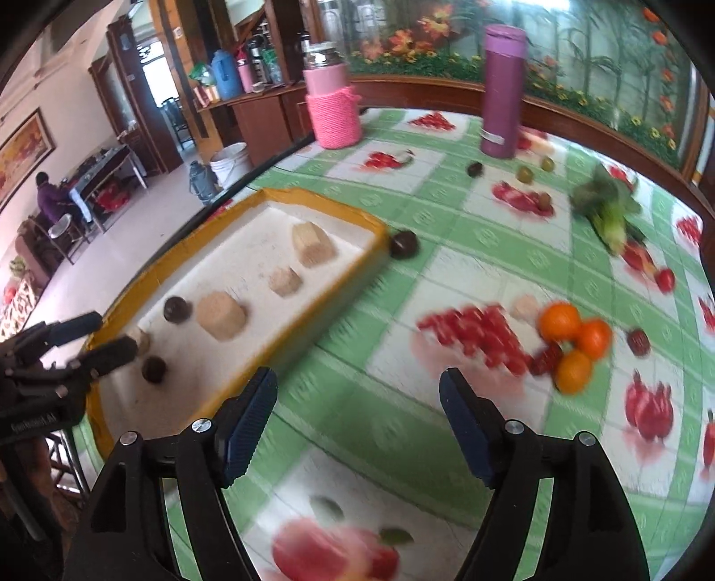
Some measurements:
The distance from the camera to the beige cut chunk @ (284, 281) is 0.22 metres.
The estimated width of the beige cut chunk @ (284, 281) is 0.03 metres.
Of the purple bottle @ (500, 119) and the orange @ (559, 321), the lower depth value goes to the orange.
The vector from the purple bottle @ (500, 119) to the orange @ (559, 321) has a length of 0.32 metres.
